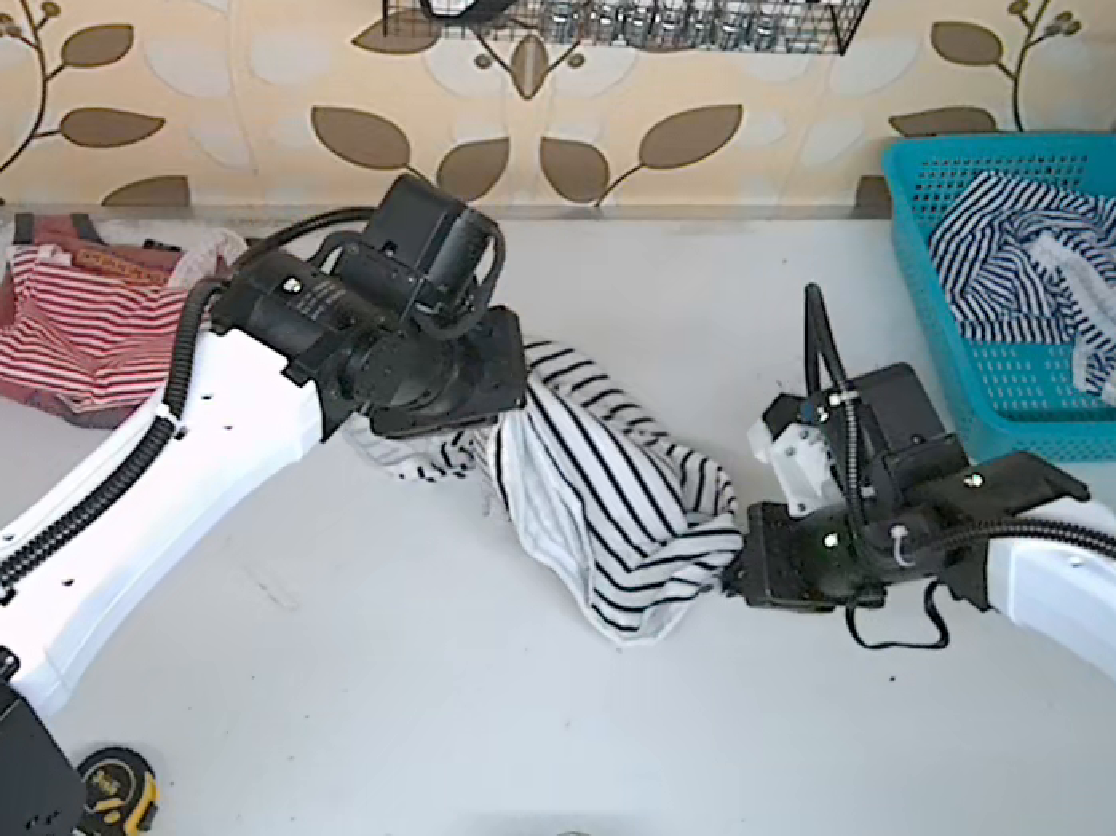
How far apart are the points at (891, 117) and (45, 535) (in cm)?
96.1
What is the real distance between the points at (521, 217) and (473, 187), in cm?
6.1
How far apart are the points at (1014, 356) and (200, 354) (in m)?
0.869
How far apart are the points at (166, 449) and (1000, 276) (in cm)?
91.7
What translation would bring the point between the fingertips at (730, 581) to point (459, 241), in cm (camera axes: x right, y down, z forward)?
-20.2, -23.2, -24.5
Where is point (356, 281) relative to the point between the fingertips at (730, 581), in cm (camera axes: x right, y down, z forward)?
-25.5, -21.0, -25.5
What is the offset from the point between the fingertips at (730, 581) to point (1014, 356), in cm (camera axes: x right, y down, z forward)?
32.8, -16.1, 24.8
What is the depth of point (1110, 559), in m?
0.562
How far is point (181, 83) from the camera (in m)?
1.137
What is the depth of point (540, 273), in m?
1.269
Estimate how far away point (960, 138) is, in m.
1.168
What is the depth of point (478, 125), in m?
1.181
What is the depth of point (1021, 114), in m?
1.174
